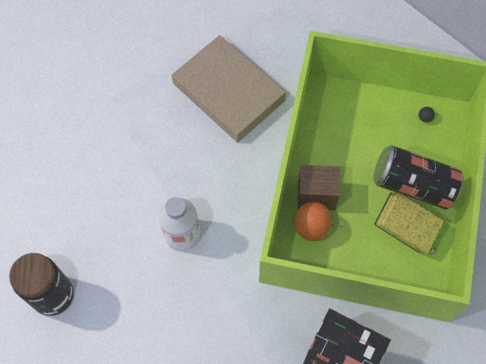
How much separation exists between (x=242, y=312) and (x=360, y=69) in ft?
1.504

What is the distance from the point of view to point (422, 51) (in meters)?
1.212

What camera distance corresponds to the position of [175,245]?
1.186m

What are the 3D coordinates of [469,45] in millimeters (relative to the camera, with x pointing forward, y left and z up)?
(2091, -629, 378)

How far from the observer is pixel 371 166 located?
126.4cm

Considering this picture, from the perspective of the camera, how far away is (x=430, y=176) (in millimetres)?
1120

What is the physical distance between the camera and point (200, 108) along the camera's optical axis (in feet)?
4.294

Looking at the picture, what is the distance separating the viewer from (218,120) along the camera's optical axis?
1281mm

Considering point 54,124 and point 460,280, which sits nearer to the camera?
point 460,280

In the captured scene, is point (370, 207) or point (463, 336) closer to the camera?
point (463, 336)

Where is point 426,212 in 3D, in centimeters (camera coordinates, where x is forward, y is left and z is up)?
(117.4, -28.6, -4.8)

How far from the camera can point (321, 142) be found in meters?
1.281

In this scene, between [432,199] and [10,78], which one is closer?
[432,199]

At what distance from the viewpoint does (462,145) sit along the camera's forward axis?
127.7 centimetres

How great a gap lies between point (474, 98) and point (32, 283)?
0.773 metres

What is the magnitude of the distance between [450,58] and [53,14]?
0.715 metres

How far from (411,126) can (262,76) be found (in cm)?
26.9
